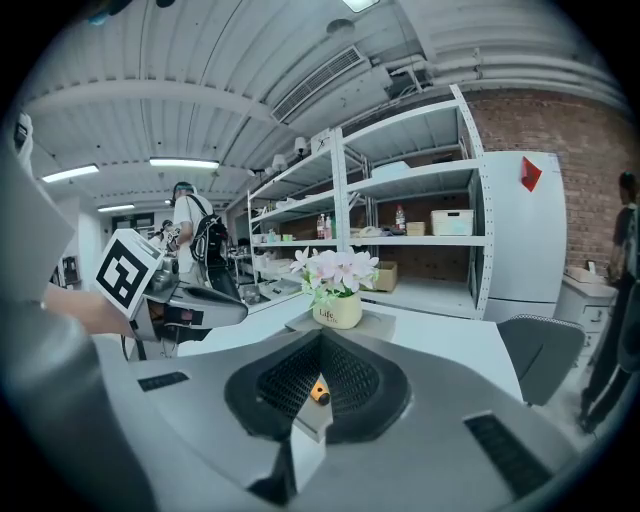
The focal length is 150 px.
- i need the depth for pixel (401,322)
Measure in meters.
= 0.412
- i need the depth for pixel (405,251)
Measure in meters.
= 1.452
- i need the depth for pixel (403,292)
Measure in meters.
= 1.050
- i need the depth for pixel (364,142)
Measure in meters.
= 1.075
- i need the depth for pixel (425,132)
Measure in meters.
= 0.848
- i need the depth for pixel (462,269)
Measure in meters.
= 1.084
